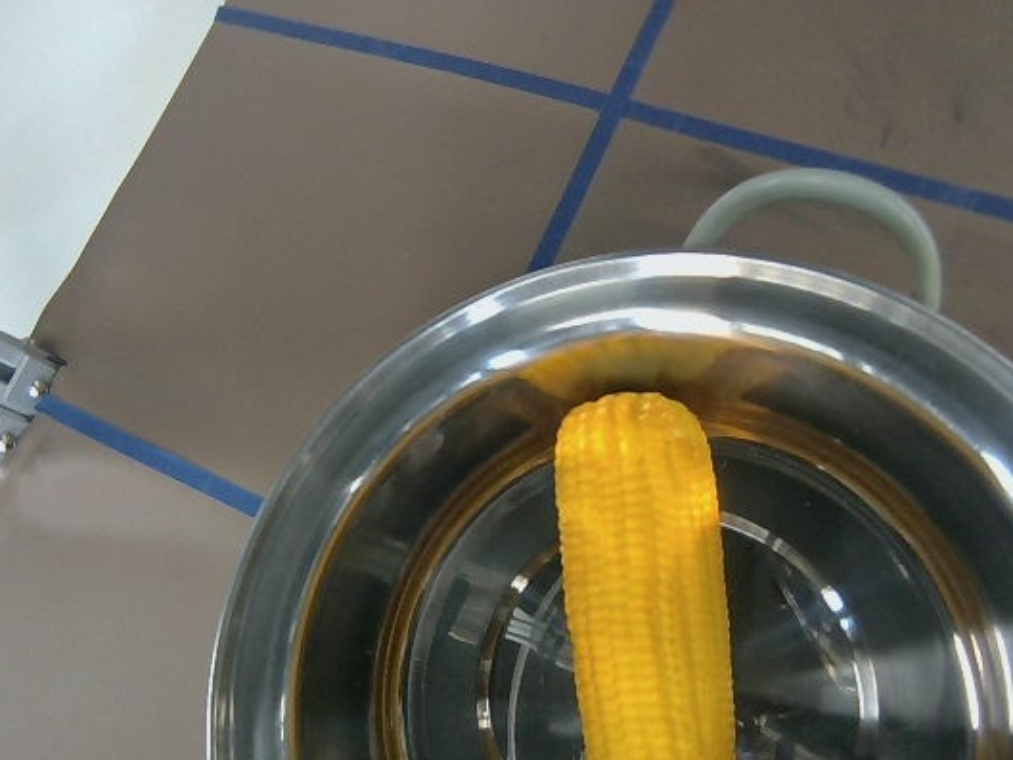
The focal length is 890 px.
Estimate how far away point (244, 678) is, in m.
0.25
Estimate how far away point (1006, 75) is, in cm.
37.0
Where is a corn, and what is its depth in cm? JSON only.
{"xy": [634, 460], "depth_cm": 26.3}
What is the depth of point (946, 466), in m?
0.24
